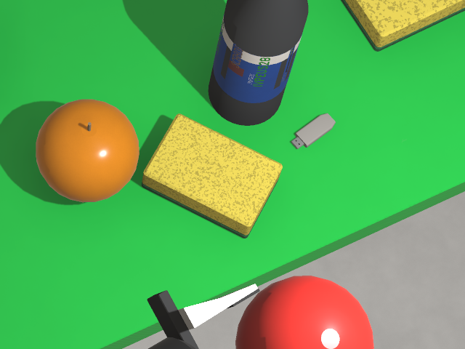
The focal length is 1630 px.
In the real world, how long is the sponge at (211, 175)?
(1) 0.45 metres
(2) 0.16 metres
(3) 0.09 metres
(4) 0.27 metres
(3) 0.09 metres
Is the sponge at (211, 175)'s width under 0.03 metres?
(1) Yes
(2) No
(2) No
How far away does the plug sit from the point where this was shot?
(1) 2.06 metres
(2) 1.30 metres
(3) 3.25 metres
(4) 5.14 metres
(2) 1.30 metres
